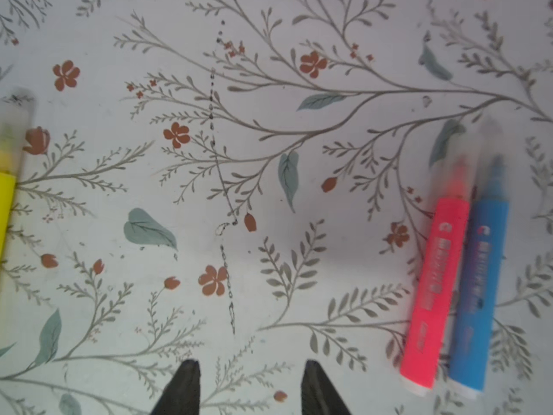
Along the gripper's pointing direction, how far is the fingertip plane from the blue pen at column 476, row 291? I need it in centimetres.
~5.4 cm
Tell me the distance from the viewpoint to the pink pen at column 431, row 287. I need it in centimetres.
~15.0 cm
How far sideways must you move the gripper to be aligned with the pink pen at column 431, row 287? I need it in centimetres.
9.5 cm to the right
